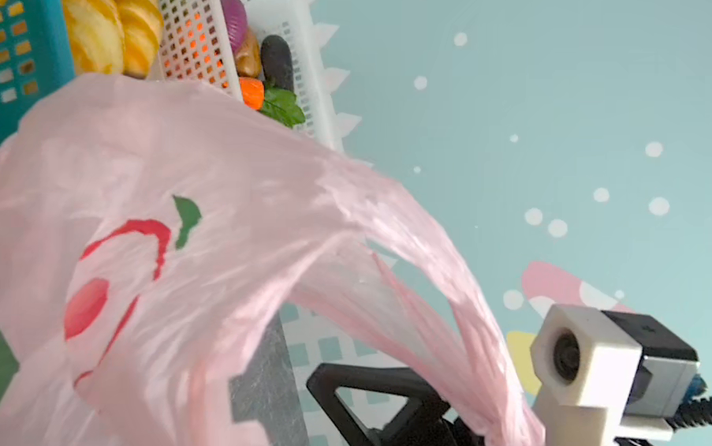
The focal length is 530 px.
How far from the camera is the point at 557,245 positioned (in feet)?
2.147

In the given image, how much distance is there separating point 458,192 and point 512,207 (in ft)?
0.207

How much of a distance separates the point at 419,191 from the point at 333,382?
45.4cm

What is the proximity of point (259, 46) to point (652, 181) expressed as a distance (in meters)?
0.491

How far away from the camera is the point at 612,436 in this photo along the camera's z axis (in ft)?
0.744

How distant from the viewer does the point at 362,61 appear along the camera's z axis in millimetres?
715

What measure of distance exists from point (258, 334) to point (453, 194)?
1.929 ft

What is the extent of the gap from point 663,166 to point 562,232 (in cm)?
11.3

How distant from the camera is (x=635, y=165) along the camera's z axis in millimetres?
635

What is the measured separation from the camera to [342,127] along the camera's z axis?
0.723m

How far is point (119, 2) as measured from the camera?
46.9 cm

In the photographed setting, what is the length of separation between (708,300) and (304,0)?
0.574 m

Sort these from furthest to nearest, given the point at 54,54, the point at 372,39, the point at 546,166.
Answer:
the point at 372,39 > the point at 546,166 > the point at 54,54

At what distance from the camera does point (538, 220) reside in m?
0.659

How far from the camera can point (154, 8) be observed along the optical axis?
1.629ft

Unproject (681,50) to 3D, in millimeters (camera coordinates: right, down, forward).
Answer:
(329, -167, 625)

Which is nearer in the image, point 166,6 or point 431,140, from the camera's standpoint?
point 166,6

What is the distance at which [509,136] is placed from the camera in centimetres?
66.8

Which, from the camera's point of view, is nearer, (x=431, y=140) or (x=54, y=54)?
(x=54, y=54)

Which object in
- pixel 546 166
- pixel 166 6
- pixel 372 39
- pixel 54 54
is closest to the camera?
pixel 54 54

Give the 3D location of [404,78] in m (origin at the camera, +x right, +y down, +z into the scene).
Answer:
(0.055, -0.173, 0.701)

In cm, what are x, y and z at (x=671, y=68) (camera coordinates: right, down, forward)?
(32.1, -15.1, 62.7)

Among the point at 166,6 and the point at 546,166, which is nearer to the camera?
the point at 166,6
